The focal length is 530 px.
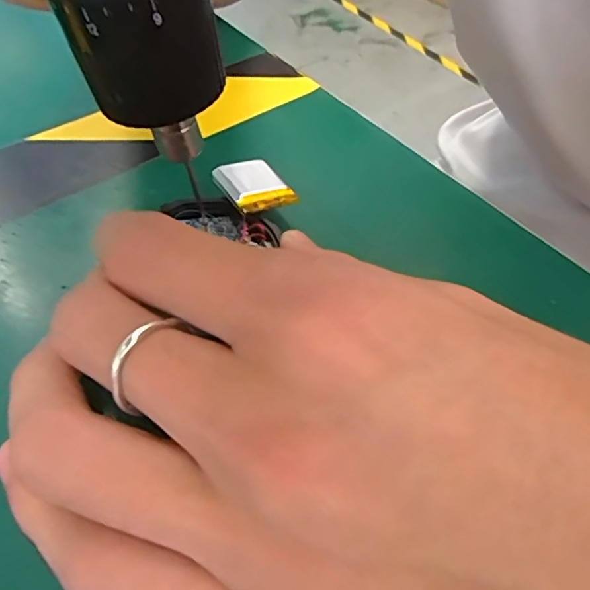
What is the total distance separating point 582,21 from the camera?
25.5 cm

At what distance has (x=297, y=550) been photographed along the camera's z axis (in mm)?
81

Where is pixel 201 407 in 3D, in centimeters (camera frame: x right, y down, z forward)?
(-1.5, 1.8, 8.6)

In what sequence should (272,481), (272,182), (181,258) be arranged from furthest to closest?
(272,182)
(181,258)
(272,481)

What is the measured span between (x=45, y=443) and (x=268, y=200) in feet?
0.341

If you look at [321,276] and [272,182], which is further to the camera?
[272,182]

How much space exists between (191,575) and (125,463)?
2.3 centimetres

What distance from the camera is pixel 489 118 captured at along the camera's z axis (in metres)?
0.465

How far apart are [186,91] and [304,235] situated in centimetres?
5.4

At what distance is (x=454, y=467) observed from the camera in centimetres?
7.8

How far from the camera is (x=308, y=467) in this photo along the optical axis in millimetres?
77

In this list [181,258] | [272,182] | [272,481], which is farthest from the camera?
[272,182]

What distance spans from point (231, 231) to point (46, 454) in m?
0.097

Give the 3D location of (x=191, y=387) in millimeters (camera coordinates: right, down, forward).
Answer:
(-17, 15, 87)

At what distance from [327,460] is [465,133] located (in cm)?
46.0

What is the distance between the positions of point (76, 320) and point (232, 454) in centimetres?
4.3

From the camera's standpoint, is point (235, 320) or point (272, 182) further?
point (272, 182)

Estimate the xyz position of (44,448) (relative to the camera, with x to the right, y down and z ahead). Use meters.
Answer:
(-0.042, 0.026, 0.090)

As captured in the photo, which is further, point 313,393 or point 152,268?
point 152,268

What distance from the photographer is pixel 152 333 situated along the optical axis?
94mm

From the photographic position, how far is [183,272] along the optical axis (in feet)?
0.315

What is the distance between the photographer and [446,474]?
78 mm

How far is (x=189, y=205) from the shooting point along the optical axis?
17.2cm
